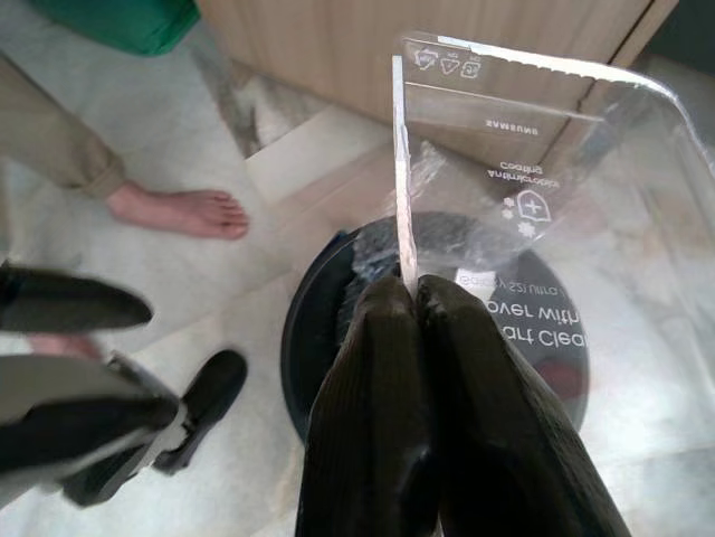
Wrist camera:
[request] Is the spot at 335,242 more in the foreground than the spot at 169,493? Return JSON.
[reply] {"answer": true}
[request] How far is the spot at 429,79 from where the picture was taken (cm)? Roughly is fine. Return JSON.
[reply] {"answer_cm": 15}
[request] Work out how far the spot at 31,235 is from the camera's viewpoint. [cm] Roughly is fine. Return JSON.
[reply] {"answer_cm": 83}
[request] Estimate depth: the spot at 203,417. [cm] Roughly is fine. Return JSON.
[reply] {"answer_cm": 66}
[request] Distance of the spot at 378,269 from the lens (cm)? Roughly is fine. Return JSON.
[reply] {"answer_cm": 50}
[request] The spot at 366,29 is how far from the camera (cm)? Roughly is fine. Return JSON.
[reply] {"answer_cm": 55}
